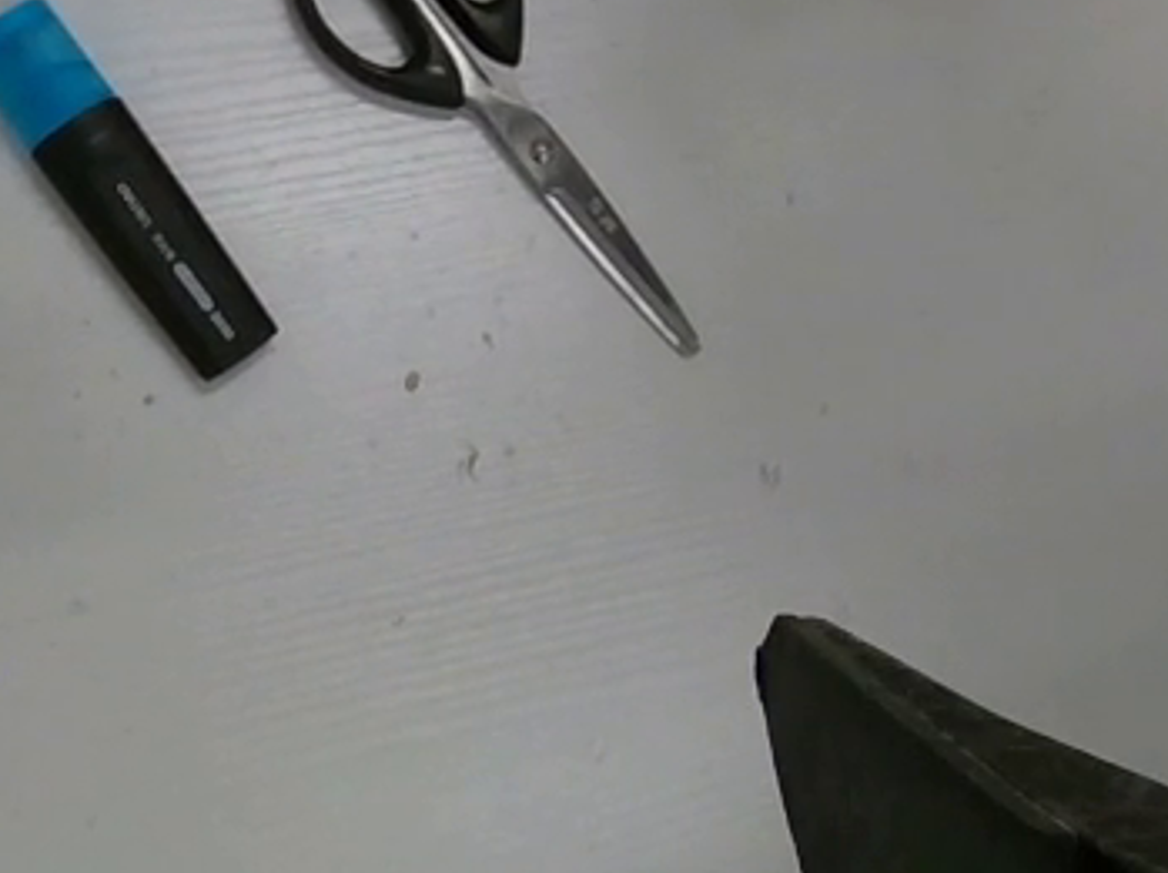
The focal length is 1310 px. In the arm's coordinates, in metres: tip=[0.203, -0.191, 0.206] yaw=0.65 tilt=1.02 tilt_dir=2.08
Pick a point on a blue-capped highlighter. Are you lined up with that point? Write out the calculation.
Blue-capped highlighter: at (118, 188)
Where the gripper would land if it went straight down: (233, 648)
Error right in the image ≈ -0.032 m
Error up in the image ≈ 0.115 m
Image right, in the arm's axes = (cos(yaw), sin(yaw)) = (cos(0.65), sin(0.65)) = (0.796, 0.605)
Image up, in the arm's axes = (-sin(yaw), cos(yaw)) = (-0.605, 0.796)
Move = error right × image right + error up × image up = -0.032 × (0.796, 0.605) + 0.115 × (-0.605, 0.796) = (-0.095, 0.072) m
Goal = tip + move = (0.203, -0.191) + (-0.095, 0.072) = (0.108, -0.119) m
Length of the move = √((-0.095)² + 0.072²) = 0.119 m
Lined up (within 0.02 m)? 0.119 ≥ 0.02, so no
